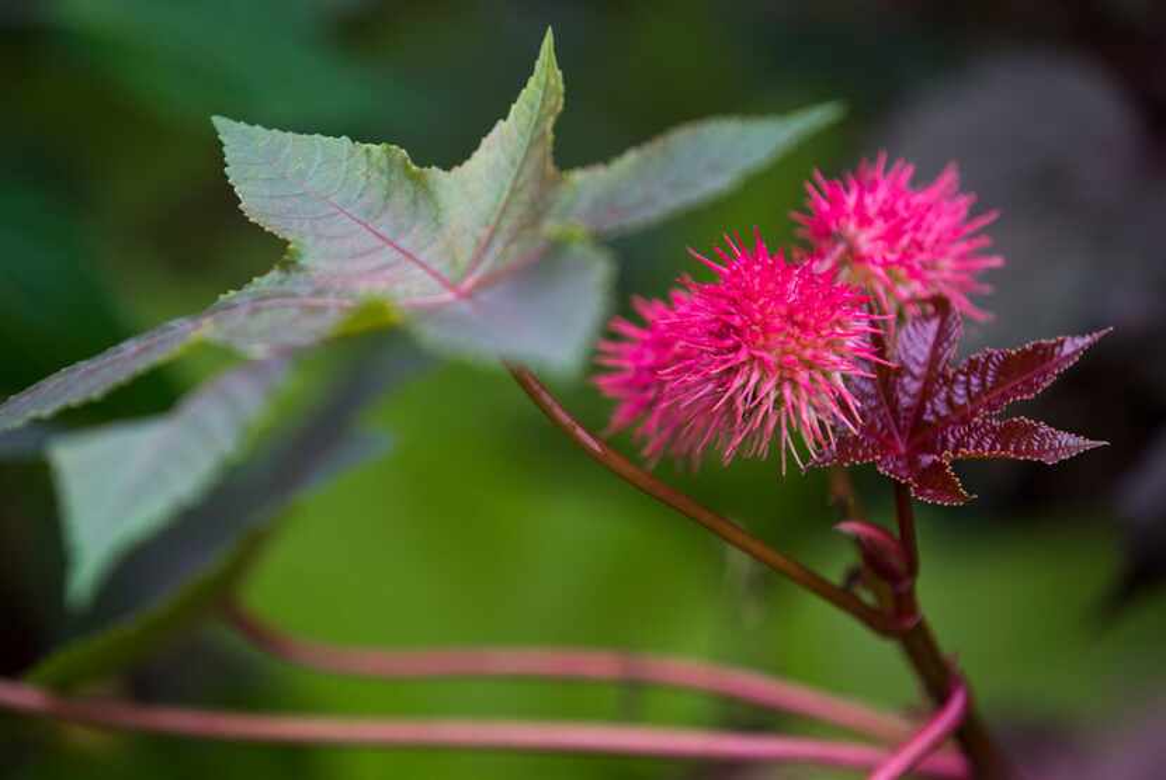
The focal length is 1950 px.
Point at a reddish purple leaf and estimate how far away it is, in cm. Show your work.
Position in the image: (955, 406)
Edge pixels: (812, 463), (1104, 333)
Apparent size = sqrt((1104 - 812)**2 + (463 - 333)**2) = 320 px
True size ~ 4.3 cm
Distance from the camera = focal length * true size / apparent size = 1950 * 4.3 / 320 = 26.2 cm
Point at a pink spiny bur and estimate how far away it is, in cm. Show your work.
Position in the image: (739, 360)
Edge pixels: (607, 394), (877, 318)
Apparent size = sqrt((877 - 607)**2 + (394 - 318)**2) = 280 px
True size ~ 3.7 cm
Distance from the camera = focal length * true size / apparent size = 1950 * 3.7 / 280 = 25.8 cm
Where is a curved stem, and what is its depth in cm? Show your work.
Position in the image: (575, 668)
Edge pixels: (232, 623), (912, 730)
Apparent size = sqrt((912 - 232)**2 + (730 - 623)**2) = 688 px
True size ~ 12.4 cm
Distance from the camera = focal length * true size / apparent size = 1950 * 12.4 / 688 = 35.1 cm
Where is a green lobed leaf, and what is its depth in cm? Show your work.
Position in the image: (224, 529)
Edge pixels: (55, 686), (415, 349)
Apparent size = sqrt((415 - 55)**2 + (686 - 349)**2) = 493 px
True size ~ 10.0 cm
Distance from the camera = focal length * true size / apparent size = 1950 * 10.0 / 493 = 39.6 cm
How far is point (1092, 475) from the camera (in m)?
0.45
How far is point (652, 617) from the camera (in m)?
0.52
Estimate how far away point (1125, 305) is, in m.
0.41
